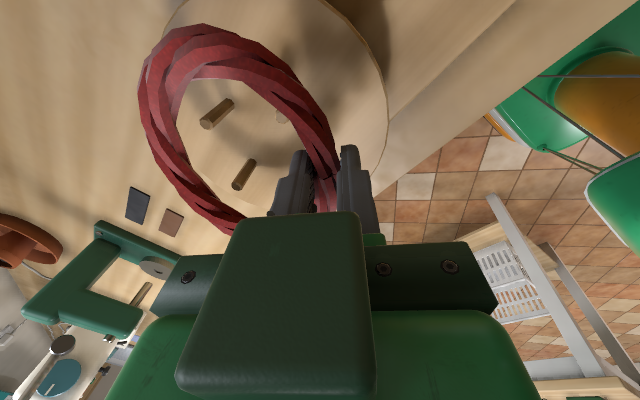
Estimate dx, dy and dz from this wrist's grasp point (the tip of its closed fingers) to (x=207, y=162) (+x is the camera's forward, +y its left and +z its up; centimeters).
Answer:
(8.4, 12.0, 1.5)

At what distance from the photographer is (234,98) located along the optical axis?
19.1 cm

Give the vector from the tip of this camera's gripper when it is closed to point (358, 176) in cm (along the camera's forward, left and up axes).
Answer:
(-3.9, -1.4, -1.1)

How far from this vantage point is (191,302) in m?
0.07

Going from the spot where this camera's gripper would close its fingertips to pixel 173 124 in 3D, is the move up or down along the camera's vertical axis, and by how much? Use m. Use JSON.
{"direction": "up", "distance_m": 0.024}

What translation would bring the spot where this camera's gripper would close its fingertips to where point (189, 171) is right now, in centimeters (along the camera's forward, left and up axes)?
(1.4, 10.0, -0.2)

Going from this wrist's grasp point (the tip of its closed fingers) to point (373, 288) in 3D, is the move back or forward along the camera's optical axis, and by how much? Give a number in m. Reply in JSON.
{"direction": "back", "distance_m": 0.093}

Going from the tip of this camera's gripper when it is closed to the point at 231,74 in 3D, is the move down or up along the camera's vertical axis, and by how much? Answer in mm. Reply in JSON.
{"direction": "up", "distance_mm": 36}

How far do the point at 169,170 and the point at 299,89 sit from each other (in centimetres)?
11.0

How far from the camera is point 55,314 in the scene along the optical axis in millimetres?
379

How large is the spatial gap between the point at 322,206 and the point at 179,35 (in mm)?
115

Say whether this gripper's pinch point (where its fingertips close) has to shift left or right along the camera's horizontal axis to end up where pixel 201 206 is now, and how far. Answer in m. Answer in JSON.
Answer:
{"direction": "left", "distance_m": 0.098}

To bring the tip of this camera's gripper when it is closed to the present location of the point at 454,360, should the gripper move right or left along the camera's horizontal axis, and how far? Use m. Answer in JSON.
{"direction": "right", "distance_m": 0.023}

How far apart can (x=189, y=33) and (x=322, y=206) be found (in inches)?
4.46

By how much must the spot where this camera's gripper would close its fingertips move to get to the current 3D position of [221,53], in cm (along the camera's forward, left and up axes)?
(-5.0, 5.0, 4.3)

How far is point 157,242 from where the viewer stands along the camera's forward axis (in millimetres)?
492

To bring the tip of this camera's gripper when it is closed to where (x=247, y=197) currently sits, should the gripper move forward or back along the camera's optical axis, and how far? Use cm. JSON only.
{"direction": "forward", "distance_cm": 10.9}

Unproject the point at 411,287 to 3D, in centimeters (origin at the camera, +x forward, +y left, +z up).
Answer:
(6.2, -2.4, -2.3)

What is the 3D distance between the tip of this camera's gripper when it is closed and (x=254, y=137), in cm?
9.1

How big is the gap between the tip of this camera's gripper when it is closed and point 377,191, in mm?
176
